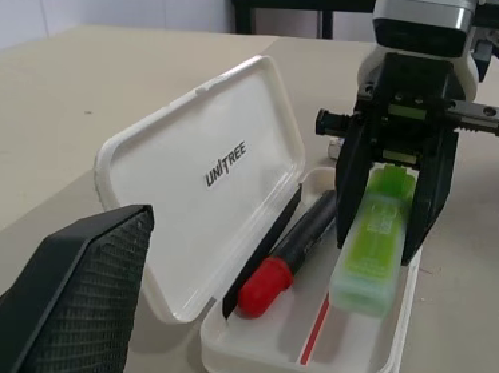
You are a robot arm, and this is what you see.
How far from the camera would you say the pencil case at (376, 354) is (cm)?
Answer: 22.5 cm
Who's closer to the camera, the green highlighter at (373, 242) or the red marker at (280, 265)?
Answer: the green highlighter
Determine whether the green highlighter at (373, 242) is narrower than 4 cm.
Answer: yes
